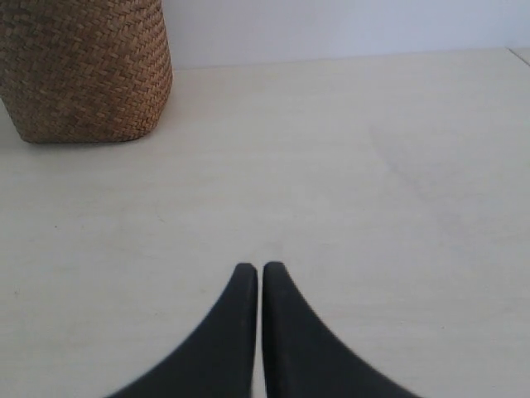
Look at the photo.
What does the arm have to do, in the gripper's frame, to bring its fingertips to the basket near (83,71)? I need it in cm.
left: 17.8 centimeters / up: 3.1 centimeters / forward: 33.0 centimeters

